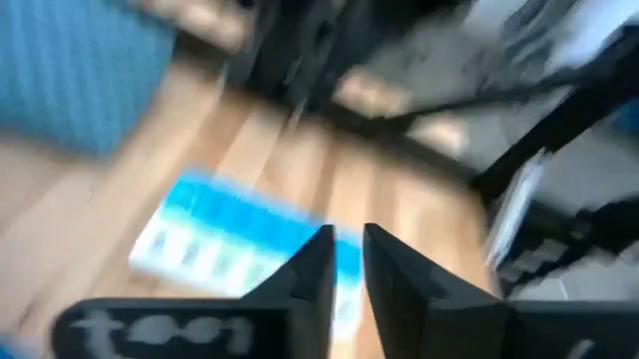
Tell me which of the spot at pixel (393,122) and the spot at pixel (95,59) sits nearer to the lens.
spot at pixel (95,59)

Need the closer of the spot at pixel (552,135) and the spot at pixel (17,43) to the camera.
spot at pixel (17,43)

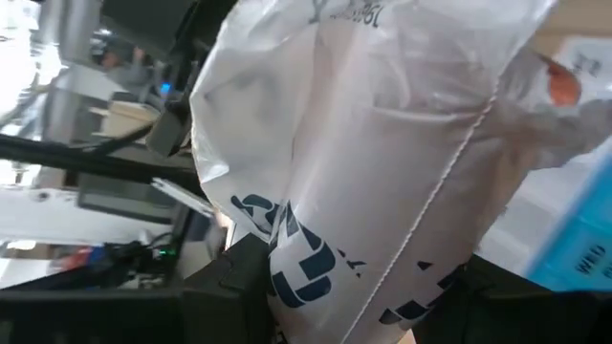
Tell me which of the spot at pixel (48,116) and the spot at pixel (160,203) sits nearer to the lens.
spot at pixel (160,203)

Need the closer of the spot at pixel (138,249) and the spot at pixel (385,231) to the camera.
spot at pixel (385,231)

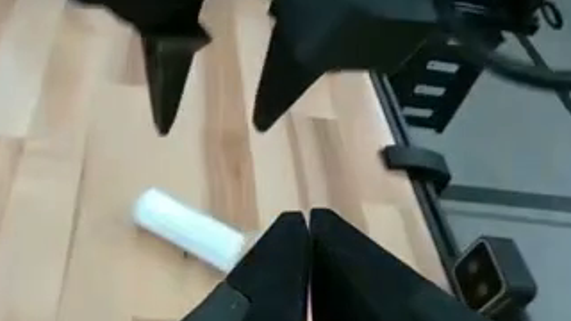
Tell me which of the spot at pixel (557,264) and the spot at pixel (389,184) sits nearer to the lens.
spot at pixel (389,184)

